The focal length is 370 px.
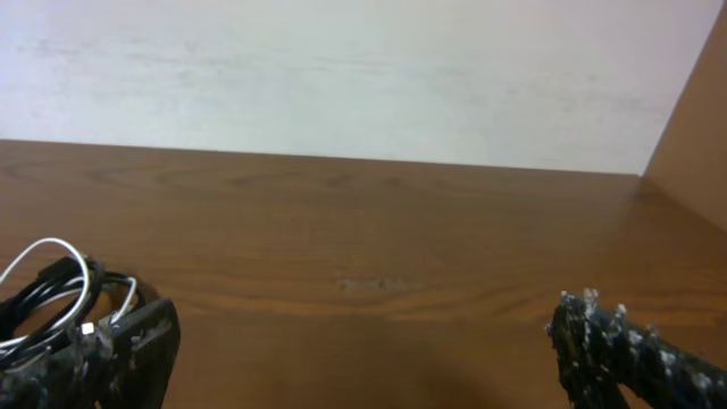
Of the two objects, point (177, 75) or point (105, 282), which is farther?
point (177, 75)

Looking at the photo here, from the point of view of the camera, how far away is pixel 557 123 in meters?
0.614

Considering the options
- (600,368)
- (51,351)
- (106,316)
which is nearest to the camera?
(600,368)

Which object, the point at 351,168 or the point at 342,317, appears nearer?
the point at 342,317

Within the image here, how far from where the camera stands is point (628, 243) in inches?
18.24

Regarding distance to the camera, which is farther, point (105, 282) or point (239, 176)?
point (239, 176)

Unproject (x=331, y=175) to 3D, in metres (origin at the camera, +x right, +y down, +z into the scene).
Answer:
(-0.044, -0.042, 0.564)

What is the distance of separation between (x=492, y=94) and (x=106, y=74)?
58.8 centimetres

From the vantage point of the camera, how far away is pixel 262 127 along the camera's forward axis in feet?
1.937

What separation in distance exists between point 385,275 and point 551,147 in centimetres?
43.5

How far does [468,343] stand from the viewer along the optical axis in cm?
30.9

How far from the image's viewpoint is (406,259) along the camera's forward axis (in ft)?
1.319

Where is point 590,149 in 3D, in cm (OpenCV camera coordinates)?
(40.3, -9.4, 64.1)

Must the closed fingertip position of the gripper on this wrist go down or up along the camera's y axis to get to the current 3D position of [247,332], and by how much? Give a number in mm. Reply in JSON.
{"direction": "down", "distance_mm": 71}

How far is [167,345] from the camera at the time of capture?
86 mm

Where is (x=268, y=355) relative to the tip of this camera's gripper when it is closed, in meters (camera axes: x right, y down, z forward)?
(-0.071, 0.083, 0.190)

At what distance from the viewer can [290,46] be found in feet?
1.749

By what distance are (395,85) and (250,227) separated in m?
0.312

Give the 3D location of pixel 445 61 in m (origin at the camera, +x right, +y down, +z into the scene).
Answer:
(0.130, -0.213, 0.556)

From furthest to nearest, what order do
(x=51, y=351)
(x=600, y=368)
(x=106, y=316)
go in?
(x=106, y=316) → (x=51, y=351) → (x=600, y=368)

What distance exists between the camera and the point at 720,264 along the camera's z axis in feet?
1.446

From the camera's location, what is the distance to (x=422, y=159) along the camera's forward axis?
634mm

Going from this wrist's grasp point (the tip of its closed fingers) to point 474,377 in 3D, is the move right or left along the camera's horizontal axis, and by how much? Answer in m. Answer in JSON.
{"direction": "right", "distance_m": 0.088}

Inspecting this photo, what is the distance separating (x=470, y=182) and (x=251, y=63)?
0.380 m

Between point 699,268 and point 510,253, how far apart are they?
0.735ft

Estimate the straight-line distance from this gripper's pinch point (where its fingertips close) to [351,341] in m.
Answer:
0.222

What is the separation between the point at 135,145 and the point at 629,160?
2.796 ft
